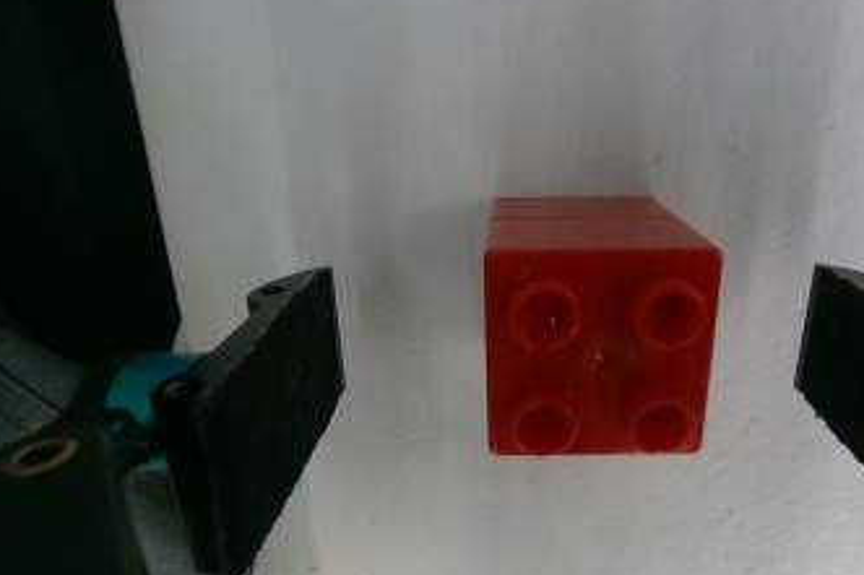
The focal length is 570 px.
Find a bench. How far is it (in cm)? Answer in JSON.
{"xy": [763, 120], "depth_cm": 10.8}
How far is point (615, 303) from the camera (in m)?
0.076
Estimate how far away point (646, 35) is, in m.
0.103
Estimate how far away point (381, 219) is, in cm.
11.2
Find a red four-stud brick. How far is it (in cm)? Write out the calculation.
Position in the image: (599, 344)
Edges: (485, 326), (714, 326)
Size in the image = 714 - 485 = 229 px
Physical size: about 3.1 cm
Distance from the camera = focal length * physical size / size in the image = 570 * 3.1 / 229 = 7.7 cm
